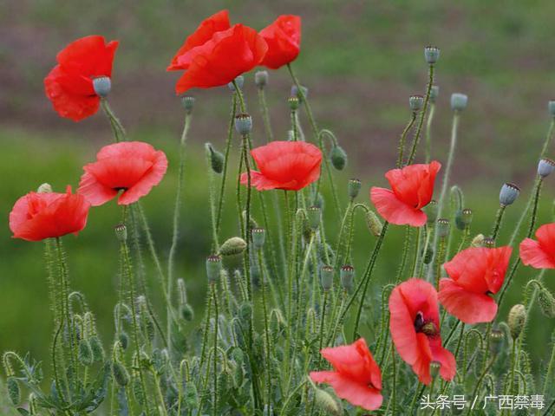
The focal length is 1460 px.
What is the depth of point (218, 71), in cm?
113.0
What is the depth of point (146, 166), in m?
1.110
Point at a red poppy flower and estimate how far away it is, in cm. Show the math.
Position in the image: (419, 329)
Edges: (404, 282), (431, 380)
Span in the image = sqrt((431 - 404)^2 + (380 - 282)^2) = 102 px
Physical span ≈ 7.0 cm
Distance from the camera = focal length * physical span / span in the image = 1460 * 7.0 / 102 = 100.2 cm
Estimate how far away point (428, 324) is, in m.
1.013
